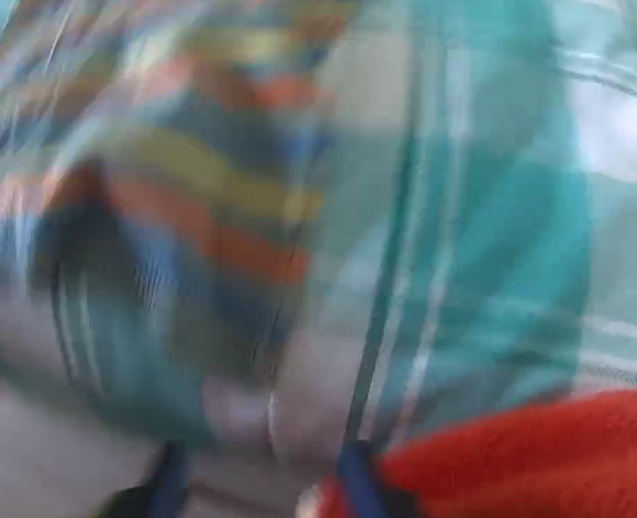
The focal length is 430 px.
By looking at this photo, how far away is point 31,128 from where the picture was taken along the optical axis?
0.779ft

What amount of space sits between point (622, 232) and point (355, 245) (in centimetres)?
13.4

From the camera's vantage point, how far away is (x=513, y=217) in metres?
0.183

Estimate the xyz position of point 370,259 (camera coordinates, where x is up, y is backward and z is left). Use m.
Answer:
(0.000, -0.188, -0.022)

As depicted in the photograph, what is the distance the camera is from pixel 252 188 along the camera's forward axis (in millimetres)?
203

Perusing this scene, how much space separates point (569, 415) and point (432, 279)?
3.25 inches

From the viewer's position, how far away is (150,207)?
0.203 meters

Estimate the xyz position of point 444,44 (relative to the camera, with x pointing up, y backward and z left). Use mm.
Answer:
(127, -224, -76)

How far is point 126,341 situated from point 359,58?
7.91 inches

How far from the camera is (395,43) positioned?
0.227 metres

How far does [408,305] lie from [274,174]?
87 mm

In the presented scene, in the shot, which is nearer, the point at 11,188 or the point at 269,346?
the point at 269,346

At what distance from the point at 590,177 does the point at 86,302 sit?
27.3cm

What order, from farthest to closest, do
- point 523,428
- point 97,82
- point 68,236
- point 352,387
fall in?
point 97,82 > point 68,236 > point 352,387 > point 523,428

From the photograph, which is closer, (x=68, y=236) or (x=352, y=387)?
(x=352, y=387)

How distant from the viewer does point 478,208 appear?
18.6 cm

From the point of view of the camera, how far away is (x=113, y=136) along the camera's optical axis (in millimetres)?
217

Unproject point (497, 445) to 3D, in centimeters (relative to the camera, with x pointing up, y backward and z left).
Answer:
(-6.9, -14.7, -7.2)

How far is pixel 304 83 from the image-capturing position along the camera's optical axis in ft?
0.720

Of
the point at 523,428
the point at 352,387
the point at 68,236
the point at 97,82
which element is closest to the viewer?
the point at 523,428

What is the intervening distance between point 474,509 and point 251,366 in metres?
0.122

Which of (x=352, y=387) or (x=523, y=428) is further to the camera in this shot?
(x=352, y=387)

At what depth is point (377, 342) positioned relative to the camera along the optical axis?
18.4 cm
